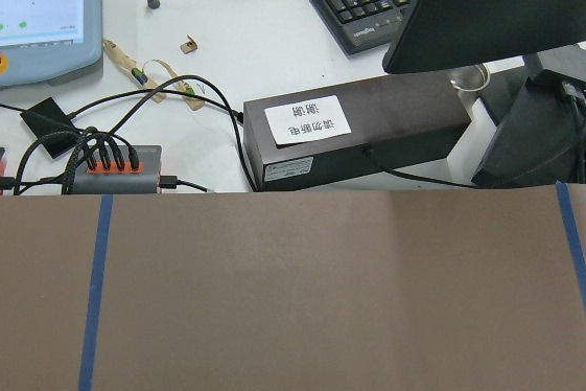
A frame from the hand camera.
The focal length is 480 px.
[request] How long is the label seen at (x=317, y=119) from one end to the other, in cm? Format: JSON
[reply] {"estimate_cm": 7.9}
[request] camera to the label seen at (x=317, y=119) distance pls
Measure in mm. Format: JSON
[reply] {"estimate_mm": 499}
